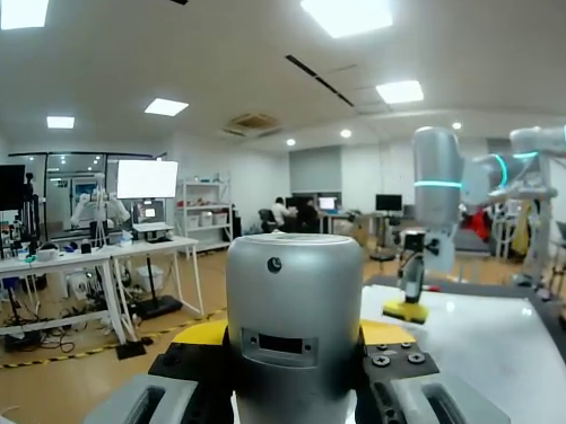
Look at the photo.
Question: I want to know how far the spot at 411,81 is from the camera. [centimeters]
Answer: 244.2 centimeters

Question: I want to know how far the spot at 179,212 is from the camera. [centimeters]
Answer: 455.5 centimeters

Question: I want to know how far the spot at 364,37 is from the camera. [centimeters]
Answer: 176.8 centimeters

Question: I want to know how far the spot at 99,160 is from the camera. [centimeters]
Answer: 414.1 centimeters

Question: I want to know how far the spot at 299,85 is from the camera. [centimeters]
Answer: 291.0 centimeters

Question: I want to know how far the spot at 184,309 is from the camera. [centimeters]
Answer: 215.1 centimeters

